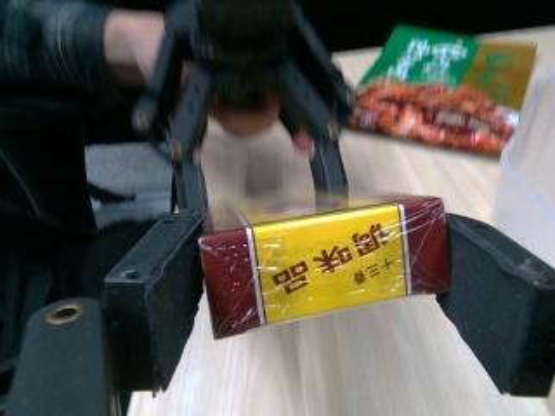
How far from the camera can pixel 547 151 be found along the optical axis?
0.225 meters

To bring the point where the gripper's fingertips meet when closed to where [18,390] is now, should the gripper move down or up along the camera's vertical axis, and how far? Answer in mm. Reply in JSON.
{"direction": "down", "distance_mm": 17}

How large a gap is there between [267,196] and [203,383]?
0.144 m

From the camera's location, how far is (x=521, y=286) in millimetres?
67

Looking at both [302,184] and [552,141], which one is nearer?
[552,141]

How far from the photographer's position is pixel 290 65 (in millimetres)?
202

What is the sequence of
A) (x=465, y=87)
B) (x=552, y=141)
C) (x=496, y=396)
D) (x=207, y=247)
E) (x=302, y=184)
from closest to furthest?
(x=207, y=247) < (x=496, y=396) < (x=552, y=141) < (x=302, y=184) < (x=465, y=87)

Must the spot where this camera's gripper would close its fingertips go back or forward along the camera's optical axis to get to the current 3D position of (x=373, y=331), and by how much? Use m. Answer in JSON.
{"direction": "forward", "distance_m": 0.086}

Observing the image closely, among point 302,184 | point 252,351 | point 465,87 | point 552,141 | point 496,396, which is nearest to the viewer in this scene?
point 496,396

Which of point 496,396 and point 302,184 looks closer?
point 496,396

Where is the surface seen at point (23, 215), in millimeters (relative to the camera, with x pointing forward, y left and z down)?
(325, 218, 7)

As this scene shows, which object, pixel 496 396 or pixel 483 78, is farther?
pixel 483 78

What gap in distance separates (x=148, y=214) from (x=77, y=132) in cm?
86.2

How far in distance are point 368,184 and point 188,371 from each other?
0.591 feet

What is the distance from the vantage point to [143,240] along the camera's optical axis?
0.269ft

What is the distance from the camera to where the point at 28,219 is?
329 mm

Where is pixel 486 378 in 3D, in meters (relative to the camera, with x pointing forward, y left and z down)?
(0.174, -0.098, 0.080)

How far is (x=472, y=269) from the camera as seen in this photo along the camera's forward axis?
0.269 ft

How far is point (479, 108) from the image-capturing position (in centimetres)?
33.4

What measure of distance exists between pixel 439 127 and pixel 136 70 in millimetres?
263

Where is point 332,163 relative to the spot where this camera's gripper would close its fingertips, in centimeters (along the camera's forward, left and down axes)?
(7.5, -1.7, -2.8)

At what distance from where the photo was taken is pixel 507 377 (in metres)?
0.071

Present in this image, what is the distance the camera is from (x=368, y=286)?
0.290ft

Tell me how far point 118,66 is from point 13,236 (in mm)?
173

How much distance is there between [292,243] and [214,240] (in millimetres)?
17

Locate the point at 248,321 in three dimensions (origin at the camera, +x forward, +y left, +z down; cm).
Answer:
(8.5, 0.6, 2.6)

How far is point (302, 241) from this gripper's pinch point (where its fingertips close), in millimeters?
28
